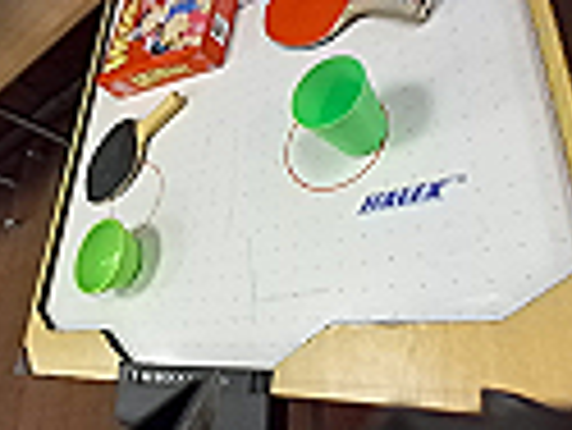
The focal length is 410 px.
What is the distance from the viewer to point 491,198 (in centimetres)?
34.1

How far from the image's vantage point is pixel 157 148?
25.98 inches

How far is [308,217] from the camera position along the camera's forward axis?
44.6 cm

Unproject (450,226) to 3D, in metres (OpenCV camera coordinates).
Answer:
(0.140, 0.010, 0.353)

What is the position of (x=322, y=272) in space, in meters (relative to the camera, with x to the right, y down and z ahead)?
(0.037, 0.057, 0.414)

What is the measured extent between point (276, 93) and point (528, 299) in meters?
0.375

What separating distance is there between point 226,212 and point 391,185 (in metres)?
0.217

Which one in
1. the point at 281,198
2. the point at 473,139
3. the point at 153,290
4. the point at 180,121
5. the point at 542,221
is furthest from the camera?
the point at 180,121

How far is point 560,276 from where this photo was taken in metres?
0.296

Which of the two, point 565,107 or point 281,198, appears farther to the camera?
point 281,198

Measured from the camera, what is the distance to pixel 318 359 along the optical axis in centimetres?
38.1

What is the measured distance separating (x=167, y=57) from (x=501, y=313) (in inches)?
22.43

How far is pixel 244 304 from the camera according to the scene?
0.460 meters

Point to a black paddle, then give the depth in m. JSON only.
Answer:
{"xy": [116, 157], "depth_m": 0.701}

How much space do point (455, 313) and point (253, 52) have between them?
0.450 meters

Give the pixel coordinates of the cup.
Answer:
(340, 107)

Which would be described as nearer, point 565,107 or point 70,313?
point 565,107

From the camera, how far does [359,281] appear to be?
15.23 inches

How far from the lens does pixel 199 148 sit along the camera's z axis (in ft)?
1.962
